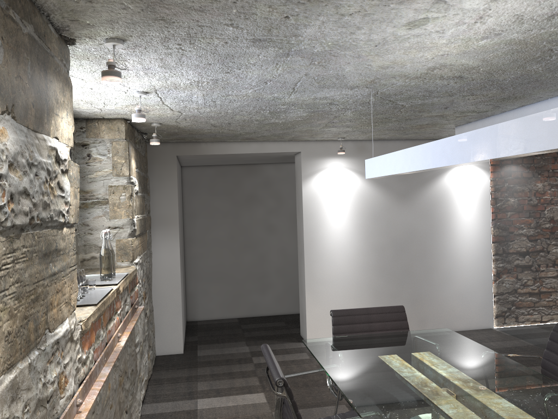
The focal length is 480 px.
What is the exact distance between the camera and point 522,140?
1472 millimetres

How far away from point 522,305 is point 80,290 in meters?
4.41

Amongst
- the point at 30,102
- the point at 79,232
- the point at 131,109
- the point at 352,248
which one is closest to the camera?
the point at 30,102

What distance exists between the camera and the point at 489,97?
10.4 ft

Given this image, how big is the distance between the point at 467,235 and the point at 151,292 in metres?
3.49

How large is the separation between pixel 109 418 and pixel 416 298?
375 cm

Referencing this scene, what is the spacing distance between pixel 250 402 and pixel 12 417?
2.68m

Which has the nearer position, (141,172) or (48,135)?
(48,135)

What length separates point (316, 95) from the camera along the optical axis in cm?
295

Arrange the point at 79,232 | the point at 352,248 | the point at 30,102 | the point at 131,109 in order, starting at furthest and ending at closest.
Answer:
the point at 352,248
the point at 79,232
the point at 131,109
the point at 30,102

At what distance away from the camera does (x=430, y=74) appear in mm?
2535

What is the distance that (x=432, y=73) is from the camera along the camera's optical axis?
2526mm

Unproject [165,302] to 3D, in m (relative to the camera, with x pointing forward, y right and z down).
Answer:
(4.89, -1.15, 0.94)

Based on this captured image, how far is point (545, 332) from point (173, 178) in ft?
13.0

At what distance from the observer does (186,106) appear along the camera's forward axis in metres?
3.17

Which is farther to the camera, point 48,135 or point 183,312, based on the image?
point 183,312

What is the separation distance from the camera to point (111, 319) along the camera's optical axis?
2.57 meters

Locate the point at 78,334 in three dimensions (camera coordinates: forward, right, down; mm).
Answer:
(1850, -769, 477)

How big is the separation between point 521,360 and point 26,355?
434cm

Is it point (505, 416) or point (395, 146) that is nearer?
point (505, 416)

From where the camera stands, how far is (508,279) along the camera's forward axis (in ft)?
17.1

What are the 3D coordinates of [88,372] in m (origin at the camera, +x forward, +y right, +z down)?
(1.97, -0.78, 0.66)

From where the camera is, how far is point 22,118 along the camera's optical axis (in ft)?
4.45
